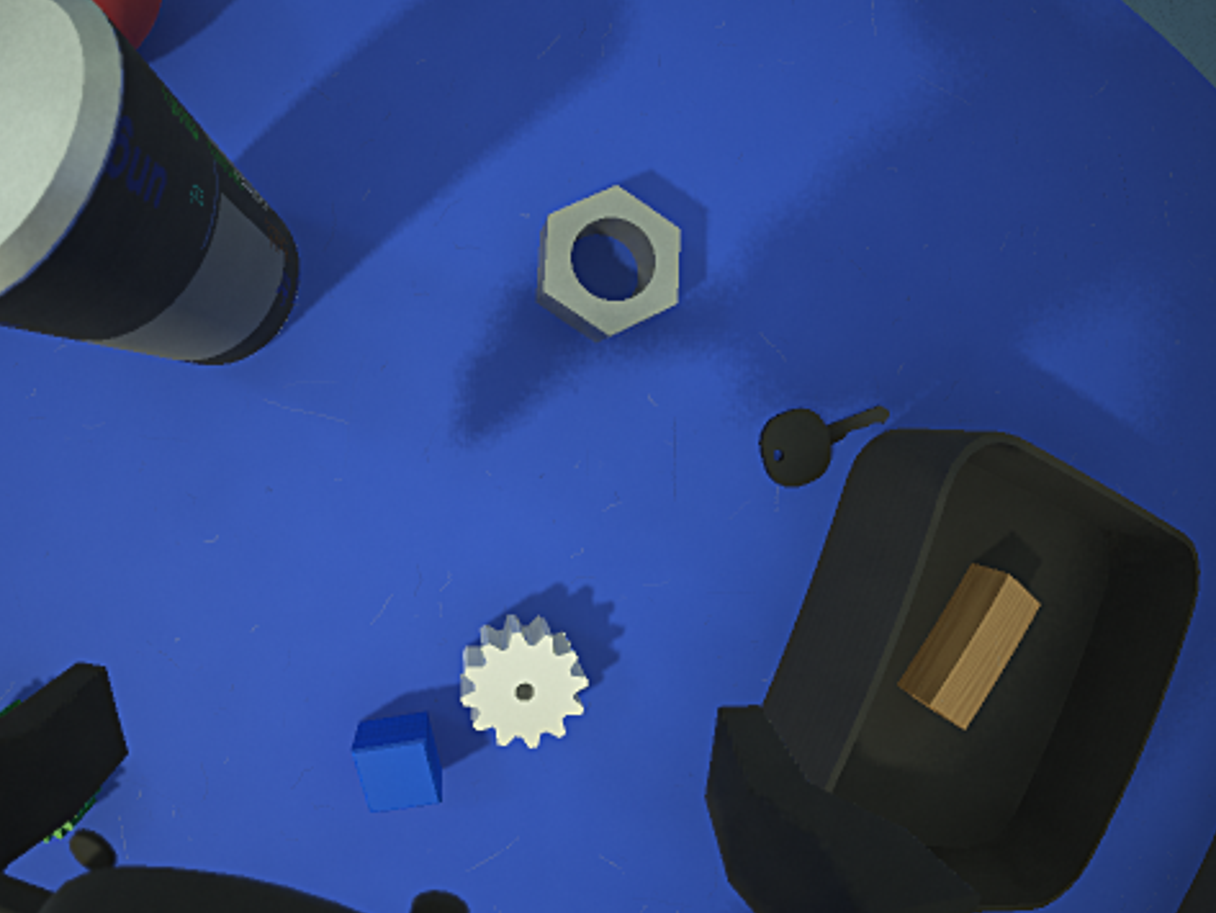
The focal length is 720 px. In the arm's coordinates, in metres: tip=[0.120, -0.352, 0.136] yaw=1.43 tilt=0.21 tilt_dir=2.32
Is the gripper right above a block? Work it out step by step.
Block: at (397, 762)
Where the gripper would land: (419, 592)
Error right in the image ≈ -0.007 m
Error up in the image ≈ -0.046 m
Image right, in the arm's axes = (cos(yaw), sin(yaw)) = (cos(1.43), sin(1.43)) = (0.140, 0.990)
Image up, in the arm's axes = (-sin(yaw), cos(yaw)) = (-0.990, 0.140)
Move = error right · image right + error up · image up = -0.007 · (0.140, 0.990) + (-0.046) · (-0.990, 0.140) = (0.045, -0.013) m
Goal = tip + move = (0.120, -0.352) + (0.045, -0.013) = (0.165, -0.365) m
Distance to move = √(0.045² + (-0.013)²) = 0.047 m
Lined up (within 0.02 m)? 0.047 ≥ 0.02, so no
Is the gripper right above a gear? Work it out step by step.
Gear: at (523, 667)
Where the gripper would land: (419, 592)
Error right in the image ≈ 0.031 m
Error up in the image ≈ -0.017 m
Image right, in the arm's axes = (cos(yaw), sin(yaw)) = (cos(1.43), sin(1.43)) = (0.140, 0.990)
Image up, in the arm's axes = (-sin(yaw), cos(yaw)) = (-0.990, 0.140)
Move = error right · image right + error up · image up = 0.031 · (0.140, 0.990) + (-0.017) · (-0.990, 0.140) = (0.021, 0.028) m
Goal = tip + move = (0.120, -0.352) + (0.021, 0.028) = (0.141, -0.324) m
Distance to move = √(0.021² + 0.028²) = 0.035 m
Lined up (within 0.02 m)? 0.035 ≥ 0.02, so no
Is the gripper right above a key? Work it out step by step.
Key: at (808, 443)
Where the gripper would land: (419, 592)
Error right in the image ≈ 0.125 m
Error up in the image ≈ 0.048 m
Image right, in the arm's axes = (cos(yaw), sin(yaw)) = (cos(1.43), sin(1.43)) = (0.140, 0.990)
Image up, in the arm's axes = (-sin(yaw), cos(yaw)) = (-0.990, 0.140)
Move = error right · image right + error up · image up = 0.125 · (0.140, 0.990) + 0.048 · (-0.990, 0.140) = (-0.030, 0.130) m
Goal = tip + move = (0.120, -0.352) + (-0.030, 0.130) = (0.090, -0.222) m
Distance to move = √((-0.030)² + 0.130²) = 0.133 m
Lined up (within 0.02 m)? 0.133 ≥ 0.02, so no
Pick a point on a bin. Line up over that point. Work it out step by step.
Bin: at (1050, 700)
Where the gripper would land: (419, 592)
Error right in the image ≈ 0.260 m
Error up in the image ≈ -0.062 m
Image right, in the arm's axes = (cos(yaw), sin(yaw)) = (cos(1.43), sin(1.43)) = (0.140, 0.990)
Image up, in the arm's axes = (-sin(yaw), cos(yaw)) = (-0.990, 0.140)
Move = error right · image right + error up · image up = 0.260 · (0.140, 0.990) + (-0.062) · (-0.990, 0.140) = (0.098, 0.249) m
Goal = tip + move = (0.120, -0.352) + (0.098, 0.249) = (0.218, -0.103) m
Distance to move = √(0.098² + 0.249²) = 0.268 m
Lined up to begin with (within 0.02 m)? 0.268 ≥ 0.02, so no
